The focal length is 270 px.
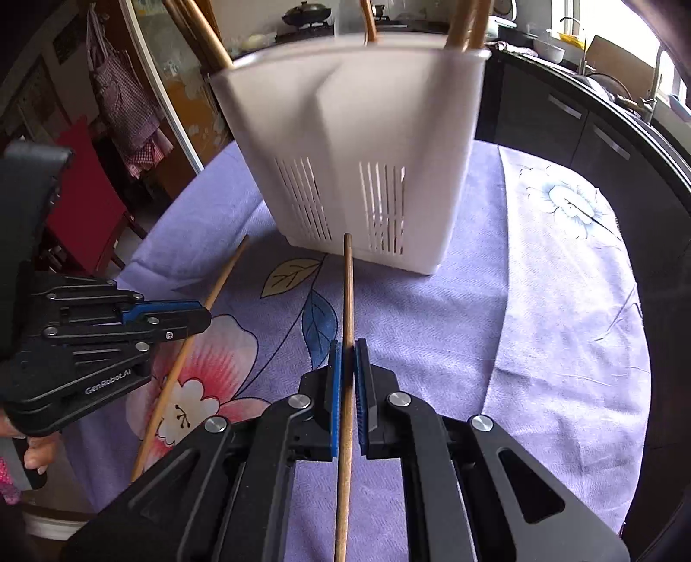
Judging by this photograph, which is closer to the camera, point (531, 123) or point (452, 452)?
point (452, 452)

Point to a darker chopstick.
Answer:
(347, 286)

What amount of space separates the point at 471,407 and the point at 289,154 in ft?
0.612

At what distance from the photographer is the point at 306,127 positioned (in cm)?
11.6

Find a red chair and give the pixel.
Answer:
(82,202)

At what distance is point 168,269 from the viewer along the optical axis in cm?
24.3

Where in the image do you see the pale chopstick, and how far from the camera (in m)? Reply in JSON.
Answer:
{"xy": [213, 294], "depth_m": 0.206}

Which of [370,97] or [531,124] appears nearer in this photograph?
[370,97]

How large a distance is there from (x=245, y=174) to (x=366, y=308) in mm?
251

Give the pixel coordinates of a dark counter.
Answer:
(582, 121)

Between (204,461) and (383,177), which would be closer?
(204,461)

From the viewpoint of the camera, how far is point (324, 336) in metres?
0.181

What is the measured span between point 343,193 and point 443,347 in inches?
4.61

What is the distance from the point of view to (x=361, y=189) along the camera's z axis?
14.2 centimetres

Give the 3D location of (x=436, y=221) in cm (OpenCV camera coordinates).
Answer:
(5.3, -3.6, 14.3)

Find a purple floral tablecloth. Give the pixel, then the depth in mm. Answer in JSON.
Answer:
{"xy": [540, 324], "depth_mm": 157}

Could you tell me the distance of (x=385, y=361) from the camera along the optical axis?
6.51 inches

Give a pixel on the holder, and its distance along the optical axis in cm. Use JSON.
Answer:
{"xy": [358, 163], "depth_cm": 12.7}

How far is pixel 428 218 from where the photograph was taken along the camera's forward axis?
0.143 m

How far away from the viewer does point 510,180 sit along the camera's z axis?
0.791 ft

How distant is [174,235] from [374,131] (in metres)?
0.274

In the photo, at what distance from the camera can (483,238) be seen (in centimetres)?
20.5

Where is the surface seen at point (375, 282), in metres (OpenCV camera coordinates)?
(0.024, -0.002, 0.197)
